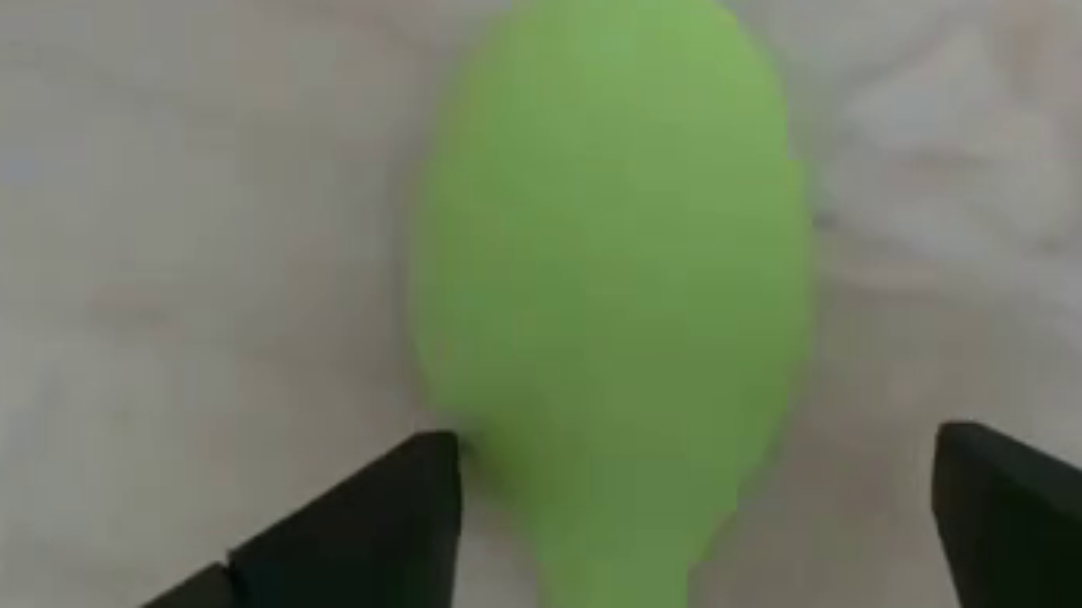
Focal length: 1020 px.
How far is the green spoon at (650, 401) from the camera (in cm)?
11.8
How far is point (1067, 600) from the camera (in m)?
0.080
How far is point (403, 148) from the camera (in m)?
0.116
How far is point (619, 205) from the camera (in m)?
0.115
